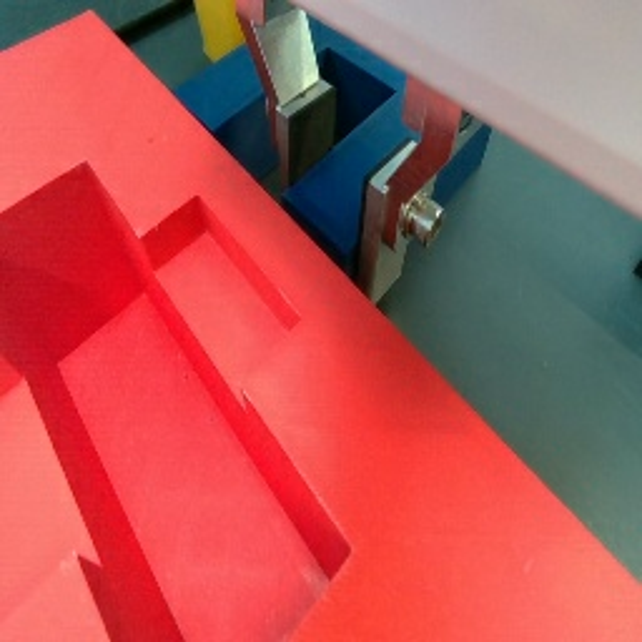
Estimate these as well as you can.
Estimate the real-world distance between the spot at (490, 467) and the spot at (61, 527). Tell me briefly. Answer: approx 8.1cm
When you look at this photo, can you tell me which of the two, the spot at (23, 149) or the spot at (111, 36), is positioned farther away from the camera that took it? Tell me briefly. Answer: The spot at (111, 36).
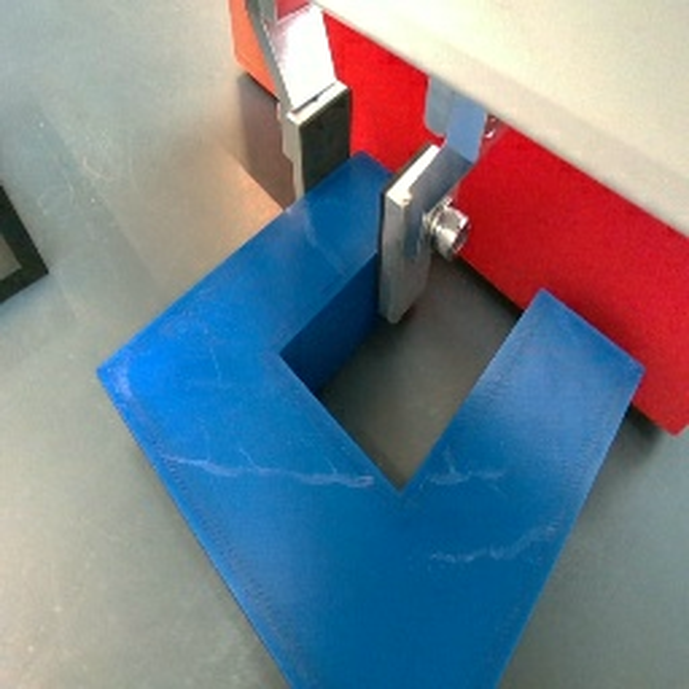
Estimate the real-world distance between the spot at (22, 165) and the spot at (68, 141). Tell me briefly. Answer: approx 2.1cm
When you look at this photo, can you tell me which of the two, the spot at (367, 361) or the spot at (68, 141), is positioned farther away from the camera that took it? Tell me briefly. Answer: The spot at (68, 141).
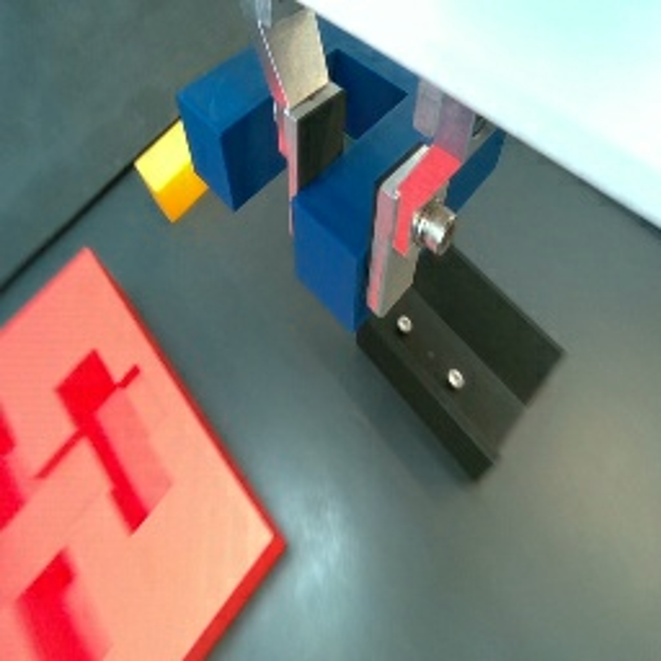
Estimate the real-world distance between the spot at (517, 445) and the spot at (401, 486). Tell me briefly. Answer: approx 8.9cm
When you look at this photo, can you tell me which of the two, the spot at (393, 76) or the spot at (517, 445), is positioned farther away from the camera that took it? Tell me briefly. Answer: The spot at (517, 445).
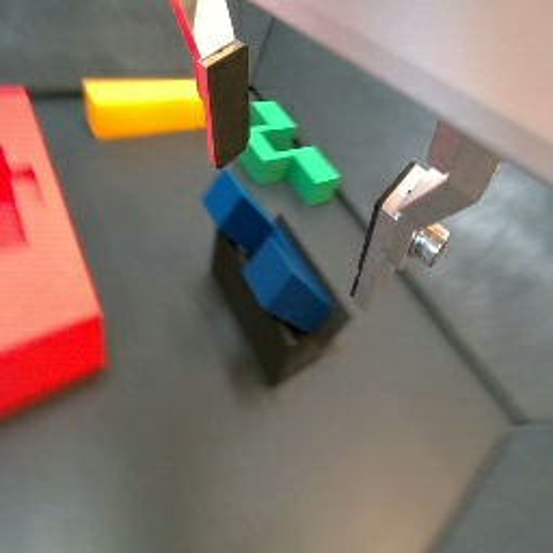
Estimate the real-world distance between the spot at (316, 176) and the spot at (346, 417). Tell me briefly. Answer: approx 24.9cm
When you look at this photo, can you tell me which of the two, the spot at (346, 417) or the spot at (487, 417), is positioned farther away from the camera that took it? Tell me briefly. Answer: The spot at (487, 417).
